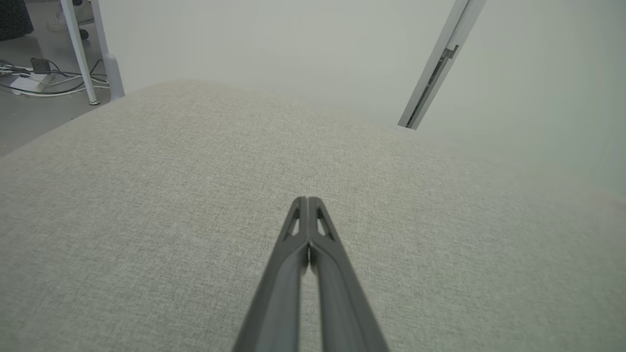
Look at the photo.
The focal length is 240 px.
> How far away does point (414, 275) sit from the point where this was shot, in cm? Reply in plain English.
Roughly 18.7 cm.
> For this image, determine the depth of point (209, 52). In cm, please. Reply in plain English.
Somewhere near 75.0 cm.
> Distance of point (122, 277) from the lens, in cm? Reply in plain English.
Looks like 14.5 cm.
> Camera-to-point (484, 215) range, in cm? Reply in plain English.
It's roughly 26.4 cm from the lens.
